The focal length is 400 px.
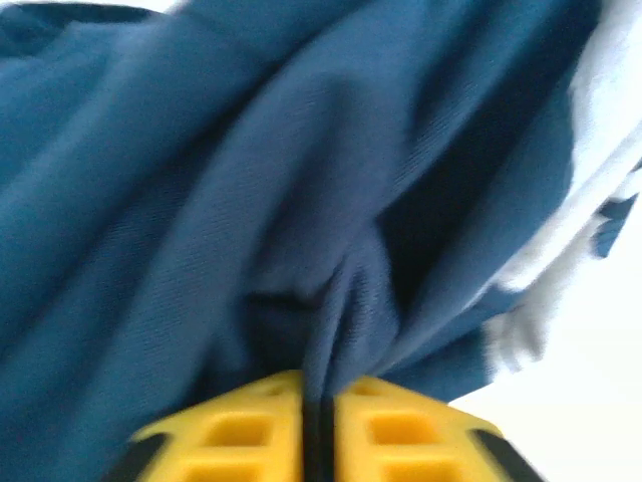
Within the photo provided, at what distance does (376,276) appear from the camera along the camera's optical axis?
7.6cm

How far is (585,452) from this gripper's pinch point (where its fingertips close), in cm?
17.2

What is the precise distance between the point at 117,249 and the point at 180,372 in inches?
1.12

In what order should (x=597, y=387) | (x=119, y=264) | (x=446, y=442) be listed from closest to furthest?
(x=446, y=442)
(x=119, y=264)
(x=597, y=387)

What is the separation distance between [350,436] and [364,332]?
0.76 inches

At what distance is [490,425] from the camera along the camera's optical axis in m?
0.07

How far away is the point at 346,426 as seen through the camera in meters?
0.07

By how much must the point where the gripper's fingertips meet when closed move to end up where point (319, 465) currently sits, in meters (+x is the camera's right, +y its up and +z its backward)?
(0.000, -0.006, 0.020)

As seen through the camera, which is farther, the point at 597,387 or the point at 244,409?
the point at 597,387

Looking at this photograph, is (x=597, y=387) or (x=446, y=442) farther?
(x=597, y=387)

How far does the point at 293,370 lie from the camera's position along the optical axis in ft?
0.29

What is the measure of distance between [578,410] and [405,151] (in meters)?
0.19

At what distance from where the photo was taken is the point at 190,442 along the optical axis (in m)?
0.06

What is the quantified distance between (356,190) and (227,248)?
2.6cm

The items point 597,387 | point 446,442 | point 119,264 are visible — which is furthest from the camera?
point 597,387

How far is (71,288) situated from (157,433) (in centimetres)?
3.8

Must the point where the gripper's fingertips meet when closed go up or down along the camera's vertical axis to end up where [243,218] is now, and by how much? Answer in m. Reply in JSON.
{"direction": "up", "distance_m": 0.039}

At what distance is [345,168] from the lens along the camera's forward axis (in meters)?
0.07

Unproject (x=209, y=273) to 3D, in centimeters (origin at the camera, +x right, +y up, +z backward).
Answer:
(-1.9, -0.6, -7.2)

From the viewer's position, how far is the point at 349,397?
75mm

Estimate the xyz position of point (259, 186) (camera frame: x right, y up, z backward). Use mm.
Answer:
(-10, 10, -70)

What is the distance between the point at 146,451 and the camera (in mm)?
59

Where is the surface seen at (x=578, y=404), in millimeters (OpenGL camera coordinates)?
(130, -80, -193)

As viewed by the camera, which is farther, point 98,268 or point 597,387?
point 597,387

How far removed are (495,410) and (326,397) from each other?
14.7cm

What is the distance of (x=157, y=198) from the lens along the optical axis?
8.1cm

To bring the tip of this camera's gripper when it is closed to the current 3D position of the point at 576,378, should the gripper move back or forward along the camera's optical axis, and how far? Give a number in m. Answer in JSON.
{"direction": "forward", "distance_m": 0.104}
